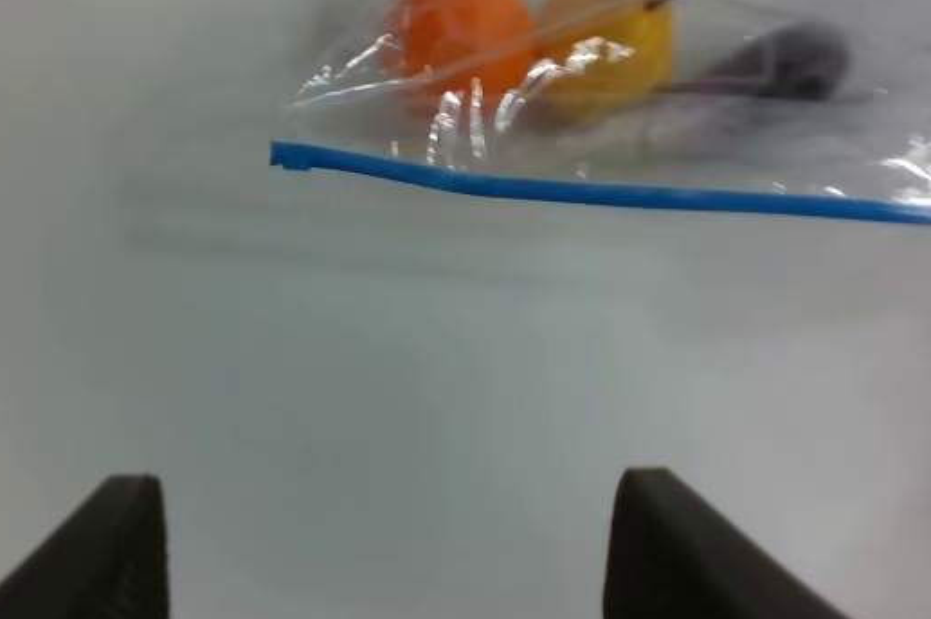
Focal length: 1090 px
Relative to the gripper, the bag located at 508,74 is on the right.
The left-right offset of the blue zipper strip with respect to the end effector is 30 mm to the left.
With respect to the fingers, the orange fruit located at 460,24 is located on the right.
